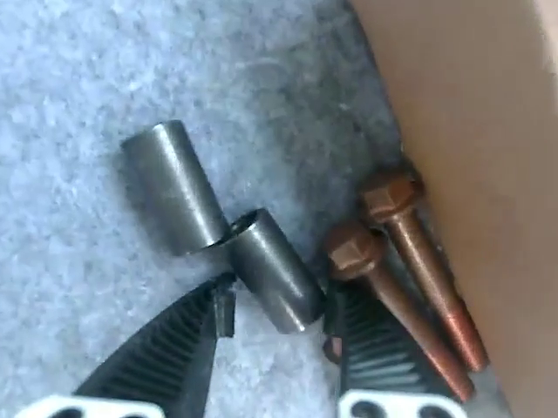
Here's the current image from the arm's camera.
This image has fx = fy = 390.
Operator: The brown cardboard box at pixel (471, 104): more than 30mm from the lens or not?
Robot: yes
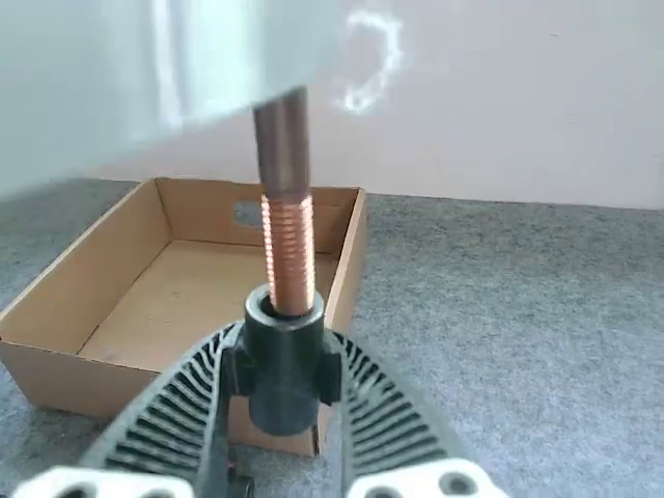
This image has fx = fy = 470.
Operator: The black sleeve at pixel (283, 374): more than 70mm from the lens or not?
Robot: yes
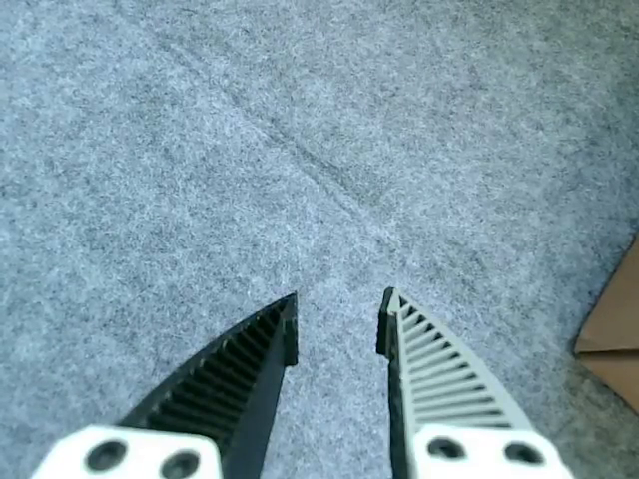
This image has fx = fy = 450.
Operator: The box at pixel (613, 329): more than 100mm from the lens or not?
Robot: yes
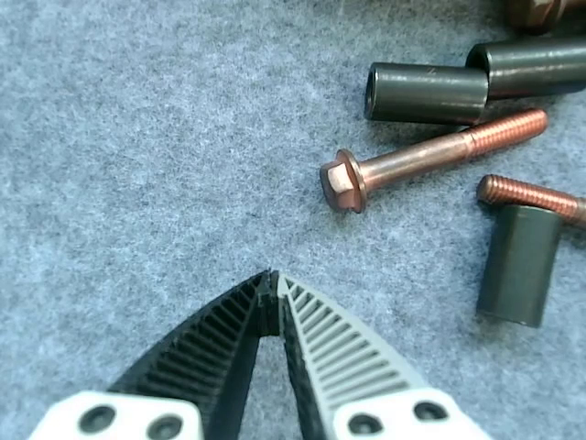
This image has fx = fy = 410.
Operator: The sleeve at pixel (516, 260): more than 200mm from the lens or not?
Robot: no
